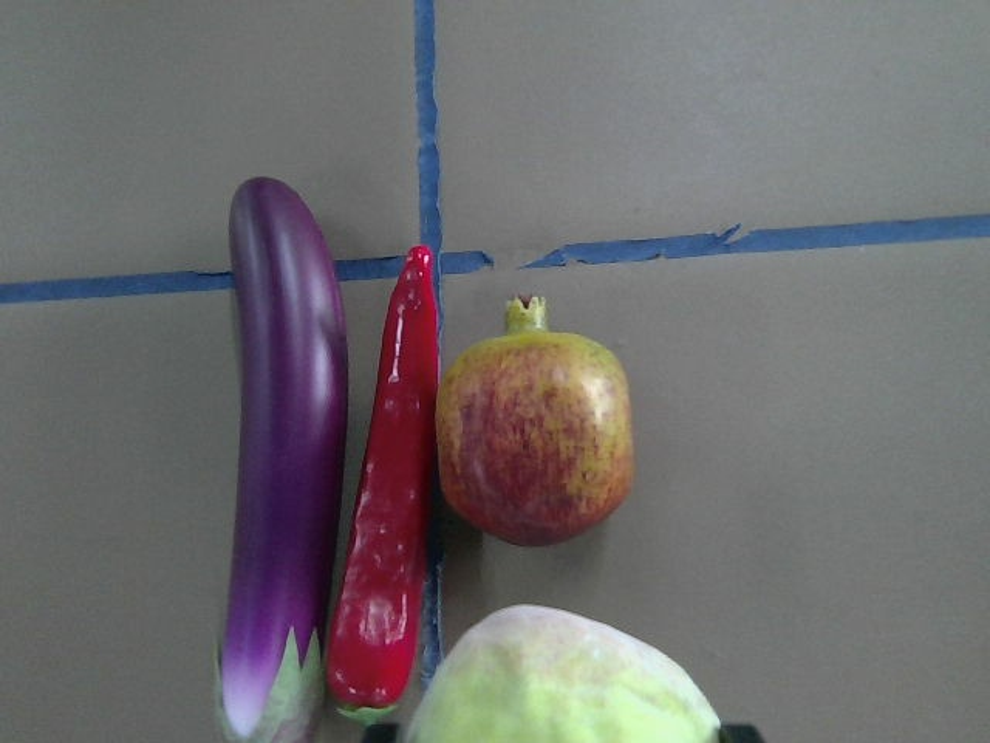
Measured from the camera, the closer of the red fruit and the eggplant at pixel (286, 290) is the red fruit.
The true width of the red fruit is 6.5 cm.
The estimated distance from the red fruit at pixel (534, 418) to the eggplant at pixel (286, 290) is 10.3 cm.
